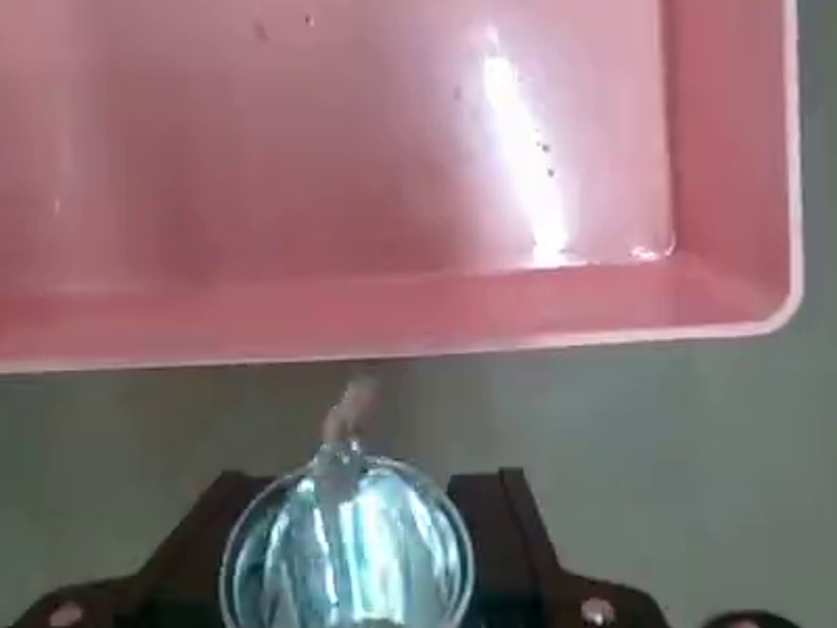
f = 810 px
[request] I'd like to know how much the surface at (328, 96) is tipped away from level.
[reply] About 0°
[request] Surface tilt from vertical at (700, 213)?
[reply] About 2°
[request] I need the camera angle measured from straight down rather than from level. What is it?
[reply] About 11°
